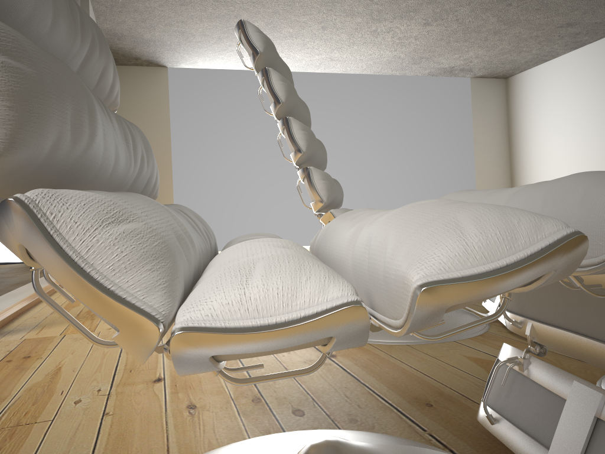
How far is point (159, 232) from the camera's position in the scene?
368mm

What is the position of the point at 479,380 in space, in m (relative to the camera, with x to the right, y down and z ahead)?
(0.38, 0.36, 1.13)

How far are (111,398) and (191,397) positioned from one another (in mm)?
177

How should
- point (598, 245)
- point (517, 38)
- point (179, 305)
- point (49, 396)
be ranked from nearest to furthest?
1. point (179, 305)
2. point (598, 245)
3. point (49, 396)
4. point (517, 38)

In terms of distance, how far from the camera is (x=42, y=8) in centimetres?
50

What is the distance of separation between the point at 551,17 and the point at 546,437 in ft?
20.0

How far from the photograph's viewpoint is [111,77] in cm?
75

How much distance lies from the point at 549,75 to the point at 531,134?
0.87 meters

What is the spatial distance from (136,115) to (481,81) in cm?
520

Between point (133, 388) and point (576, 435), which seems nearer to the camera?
point (576, 435)

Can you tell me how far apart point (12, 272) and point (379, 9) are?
14.0ft

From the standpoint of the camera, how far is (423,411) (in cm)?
97

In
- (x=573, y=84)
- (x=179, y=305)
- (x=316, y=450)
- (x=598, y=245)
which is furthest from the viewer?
(x=573, y=84)

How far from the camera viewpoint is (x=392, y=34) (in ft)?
19.8

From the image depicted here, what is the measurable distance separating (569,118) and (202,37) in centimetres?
495

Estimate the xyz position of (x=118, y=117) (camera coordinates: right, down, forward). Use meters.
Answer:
(-0.21, -0.11, 0.61)

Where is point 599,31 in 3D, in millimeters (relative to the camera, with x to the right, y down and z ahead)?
(3555, -2150, 6272)

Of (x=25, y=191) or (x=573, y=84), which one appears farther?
(x=573, y=84)

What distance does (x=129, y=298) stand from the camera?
12.3 inches

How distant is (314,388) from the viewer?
113cm

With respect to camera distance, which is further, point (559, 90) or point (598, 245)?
point (559, 90)

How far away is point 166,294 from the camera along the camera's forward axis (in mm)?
328

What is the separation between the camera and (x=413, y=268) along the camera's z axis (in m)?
0.35
